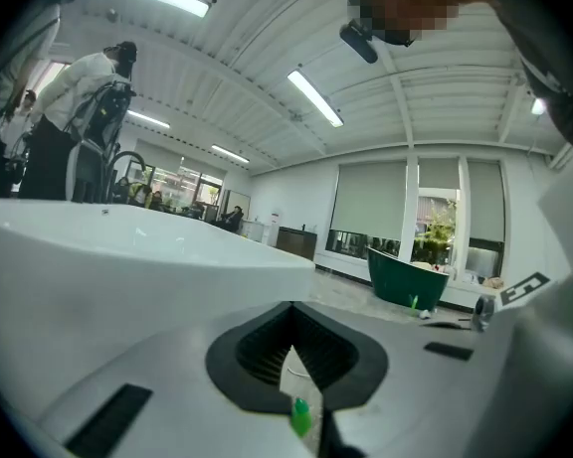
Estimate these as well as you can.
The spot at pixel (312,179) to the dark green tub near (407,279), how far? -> About 3.00 m
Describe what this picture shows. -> A wide-angle gripper camera view of a bright room with a large white basin close by, a dark green bathtub near the windows, and people in the background.
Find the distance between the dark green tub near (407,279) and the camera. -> About 1.50 m
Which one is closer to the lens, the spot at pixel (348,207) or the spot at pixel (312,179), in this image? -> The spot at pixel (348,207)
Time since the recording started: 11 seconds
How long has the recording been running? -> The recording has been running for 11 seconds.
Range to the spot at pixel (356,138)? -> About 2.65 m
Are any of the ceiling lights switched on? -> Yes, several of the ceiling lights are on.
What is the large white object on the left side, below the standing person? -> A white bathtub or basin
